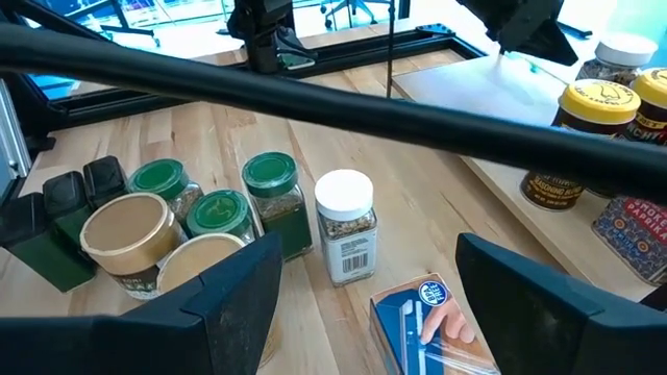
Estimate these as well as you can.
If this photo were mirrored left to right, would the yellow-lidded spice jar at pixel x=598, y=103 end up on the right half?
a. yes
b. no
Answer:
b. no
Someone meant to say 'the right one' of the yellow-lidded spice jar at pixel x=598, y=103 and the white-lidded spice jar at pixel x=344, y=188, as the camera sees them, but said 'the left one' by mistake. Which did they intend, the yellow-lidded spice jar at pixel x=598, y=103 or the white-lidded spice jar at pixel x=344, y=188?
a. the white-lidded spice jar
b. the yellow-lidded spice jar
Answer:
b. the yellow-lidded spice jar
